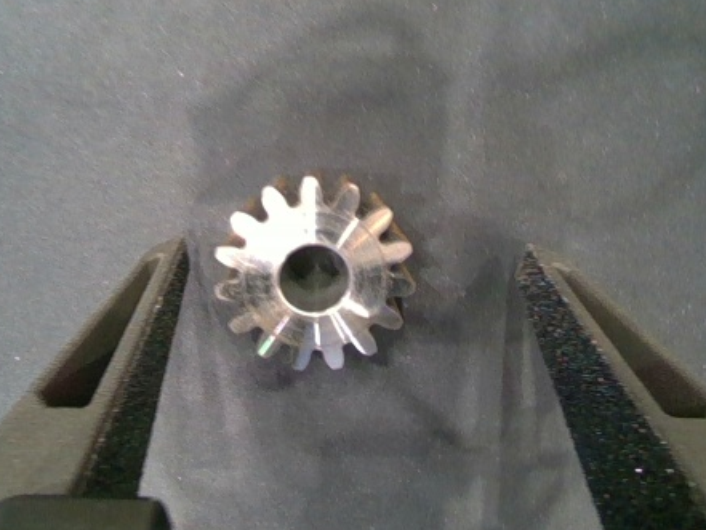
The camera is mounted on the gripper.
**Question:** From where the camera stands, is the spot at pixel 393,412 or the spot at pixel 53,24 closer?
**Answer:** spot at pixel 53,24

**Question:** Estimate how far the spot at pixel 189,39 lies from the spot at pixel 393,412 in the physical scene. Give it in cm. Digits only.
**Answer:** 11.3

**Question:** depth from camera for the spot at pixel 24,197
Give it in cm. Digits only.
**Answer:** 12.8

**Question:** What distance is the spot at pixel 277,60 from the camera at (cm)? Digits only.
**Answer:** 12.4

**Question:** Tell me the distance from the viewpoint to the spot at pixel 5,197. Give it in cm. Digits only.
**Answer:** 12.8

